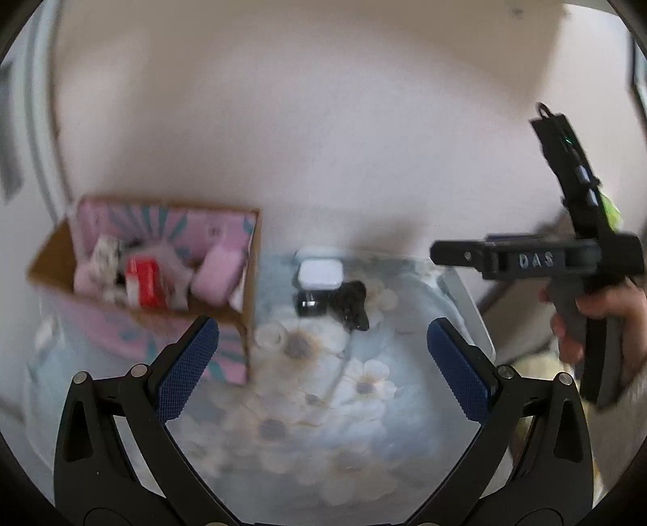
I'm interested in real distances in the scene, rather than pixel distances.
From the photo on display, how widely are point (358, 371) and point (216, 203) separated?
288 millimetres

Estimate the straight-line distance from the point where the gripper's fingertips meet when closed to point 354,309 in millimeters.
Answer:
230

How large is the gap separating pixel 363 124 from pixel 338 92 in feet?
0.16

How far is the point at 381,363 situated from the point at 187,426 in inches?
10.33

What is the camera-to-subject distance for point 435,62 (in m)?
0.20

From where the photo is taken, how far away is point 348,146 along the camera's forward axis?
270 mm

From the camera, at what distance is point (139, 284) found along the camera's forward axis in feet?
0.59

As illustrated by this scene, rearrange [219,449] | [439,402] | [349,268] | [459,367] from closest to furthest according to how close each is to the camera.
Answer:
[459,367] → [219,449] → [439,402] → [349,268]

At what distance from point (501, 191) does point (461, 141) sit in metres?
0.13

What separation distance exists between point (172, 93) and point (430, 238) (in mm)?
414

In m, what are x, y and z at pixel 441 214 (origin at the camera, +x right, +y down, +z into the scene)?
(0.179, -0.072, 0.344)

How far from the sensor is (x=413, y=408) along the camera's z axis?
265 mm

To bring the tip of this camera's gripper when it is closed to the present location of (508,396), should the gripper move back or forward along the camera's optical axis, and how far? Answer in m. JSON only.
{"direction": "back", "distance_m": 0.080}

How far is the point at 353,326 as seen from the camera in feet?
1.11

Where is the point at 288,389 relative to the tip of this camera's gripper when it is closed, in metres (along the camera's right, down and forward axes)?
(-0.043, 0.117, 0.136)

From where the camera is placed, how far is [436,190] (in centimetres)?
31.7

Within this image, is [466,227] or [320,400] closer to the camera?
[320,400]

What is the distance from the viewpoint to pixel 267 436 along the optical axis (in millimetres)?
217

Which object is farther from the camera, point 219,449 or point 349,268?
point 349,268

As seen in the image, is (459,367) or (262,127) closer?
(459,367)

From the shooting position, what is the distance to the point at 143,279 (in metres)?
0.18

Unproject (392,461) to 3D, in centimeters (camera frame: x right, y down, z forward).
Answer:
(7.9, 23.2, 21.0)

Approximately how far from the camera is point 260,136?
0.814 ft

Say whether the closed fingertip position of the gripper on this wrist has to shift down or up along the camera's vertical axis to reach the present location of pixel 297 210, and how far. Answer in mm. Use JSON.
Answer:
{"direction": "up", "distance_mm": 100}

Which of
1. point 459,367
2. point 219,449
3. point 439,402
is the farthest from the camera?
point 439,402

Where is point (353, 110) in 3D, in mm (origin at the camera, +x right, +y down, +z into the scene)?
(33, -171, 242)

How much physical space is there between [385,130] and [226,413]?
1.238ft
